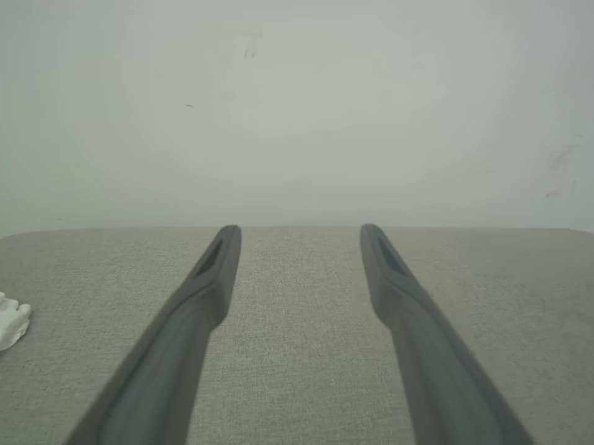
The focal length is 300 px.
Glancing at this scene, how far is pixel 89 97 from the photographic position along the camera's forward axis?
0.517m

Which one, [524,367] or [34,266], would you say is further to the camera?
[34,266]

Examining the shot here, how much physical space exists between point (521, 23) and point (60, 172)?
0.929 meters

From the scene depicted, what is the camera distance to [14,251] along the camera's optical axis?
1.281ft

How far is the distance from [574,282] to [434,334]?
0.471 meters

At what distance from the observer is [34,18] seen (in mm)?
458

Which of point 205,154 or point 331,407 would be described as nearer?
point 331,407

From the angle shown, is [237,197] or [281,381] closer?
[281,381]

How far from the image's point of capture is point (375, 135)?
602 mm

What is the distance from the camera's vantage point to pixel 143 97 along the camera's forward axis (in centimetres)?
52.7

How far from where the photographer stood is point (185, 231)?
46.7cm

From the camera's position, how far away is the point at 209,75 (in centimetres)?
52.3

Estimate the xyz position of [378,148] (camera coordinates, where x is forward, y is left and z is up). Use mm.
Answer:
(616, -168, 154)

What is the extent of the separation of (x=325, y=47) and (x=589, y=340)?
555 mm

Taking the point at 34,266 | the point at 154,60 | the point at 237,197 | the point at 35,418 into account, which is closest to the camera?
the point at 35,418

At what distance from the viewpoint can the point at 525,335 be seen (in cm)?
29.0

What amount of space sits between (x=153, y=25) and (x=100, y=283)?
1.367 feet

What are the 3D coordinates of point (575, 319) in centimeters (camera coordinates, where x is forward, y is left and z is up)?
(31.4, -31.0, -11.0)

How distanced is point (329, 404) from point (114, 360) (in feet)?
0.572

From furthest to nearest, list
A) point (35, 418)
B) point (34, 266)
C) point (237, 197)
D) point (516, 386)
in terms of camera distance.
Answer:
point (237, 197)
point (34, 266)
point (516, 386)
point (35, 418)

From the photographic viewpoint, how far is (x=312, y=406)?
22.2 cm

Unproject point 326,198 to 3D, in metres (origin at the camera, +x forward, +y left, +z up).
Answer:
(0.652, -0.063, 0.052)

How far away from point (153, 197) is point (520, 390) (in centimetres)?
62.8
